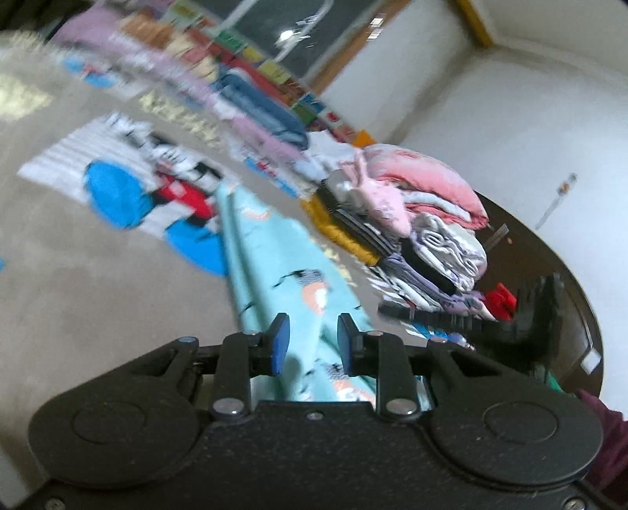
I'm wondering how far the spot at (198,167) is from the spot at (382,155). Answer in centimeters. Roughly 102.1 centimeters.
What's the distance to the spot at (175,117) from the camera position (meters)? Roughly 0.634 meters.
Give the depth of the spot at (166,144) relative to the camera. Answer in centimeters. Roughly 44.1 centimeters.
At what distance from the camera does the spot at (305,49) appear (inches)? Roughly 60.7 inches.
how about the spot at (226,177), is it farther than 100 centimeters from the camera No.
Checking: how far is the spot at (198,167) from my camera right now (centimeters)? Roughly 45.6 centimeters.
